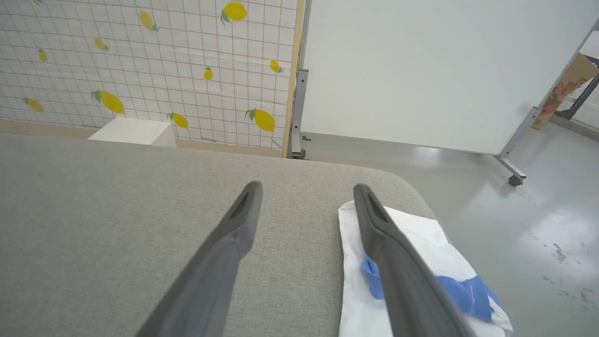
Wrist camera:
**Question:** What's the straight distance from pixel (283, 137) over to pixel (132, 114)? [centimeters] Format: JSON
**Answer:** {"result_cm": 61.6}

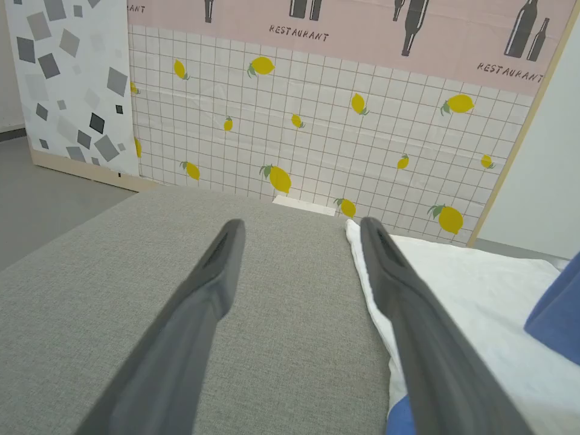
**Question:** What's the straight distance from pixel (435, 155) over to pixel (448, 280)? [centimeters] Format: JSON
**Answer:** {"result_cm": 63.6}

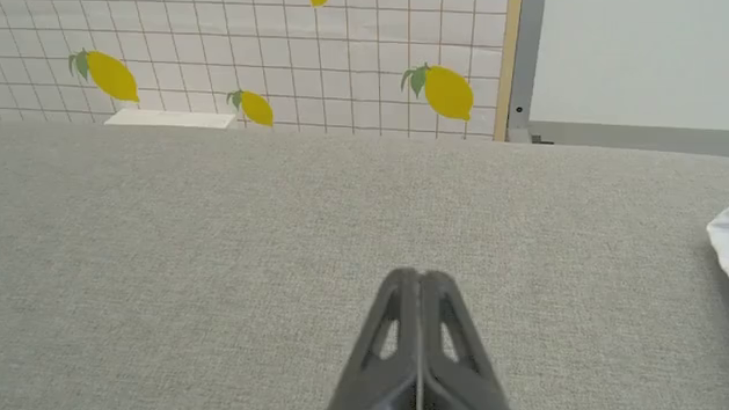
**Question:** What's the straight distance from pixel (489, 115) over to pixel (612, 292)? [centimeters] Format: JSON
**Answer:** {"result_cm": 70.1}

